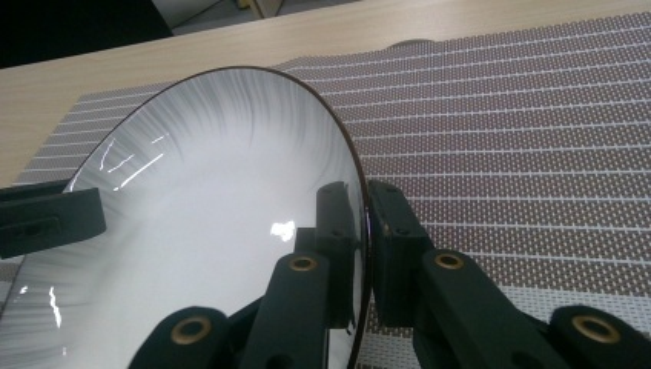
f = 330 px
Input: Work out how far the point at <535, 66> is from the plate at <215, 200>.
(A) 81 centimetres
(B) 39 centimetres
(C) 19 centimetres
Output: (C)
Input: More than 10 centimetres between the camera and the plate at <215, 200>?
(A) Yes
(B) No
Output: (A)
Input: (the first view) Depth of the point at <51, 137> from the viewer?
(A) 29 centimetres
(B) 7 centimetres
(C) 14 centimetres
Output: (A)
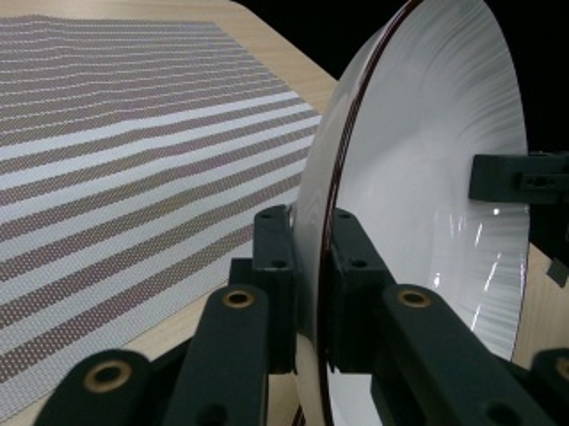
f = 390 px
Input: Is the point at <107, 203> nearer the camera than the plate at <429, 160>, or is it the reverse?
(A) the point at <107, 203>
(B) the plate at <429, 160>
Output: (B)
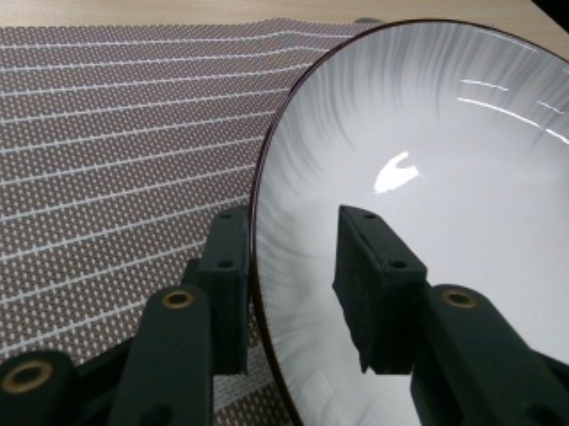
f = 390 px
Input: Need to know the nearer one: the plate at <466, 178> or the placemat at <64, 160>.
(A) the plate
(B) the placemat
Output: (B)
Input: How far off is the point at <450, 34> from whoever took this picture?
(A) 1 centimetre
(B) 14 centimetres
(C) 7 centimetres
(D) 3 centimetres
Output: (B)
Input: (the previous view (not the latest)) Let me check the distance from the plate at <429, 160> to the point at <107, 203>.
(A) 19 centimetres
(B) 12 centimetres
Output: (A)
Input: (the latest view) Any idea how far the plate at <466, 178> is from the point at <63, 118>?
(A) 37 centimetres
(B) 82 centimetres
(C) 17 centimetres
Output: (C)
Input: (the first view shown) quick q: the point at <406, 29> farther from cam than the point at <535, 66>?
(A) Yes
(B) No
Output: (A)
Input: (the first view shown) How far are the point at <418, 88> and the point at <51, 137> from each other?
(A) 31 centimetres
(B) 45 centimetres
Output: (A)
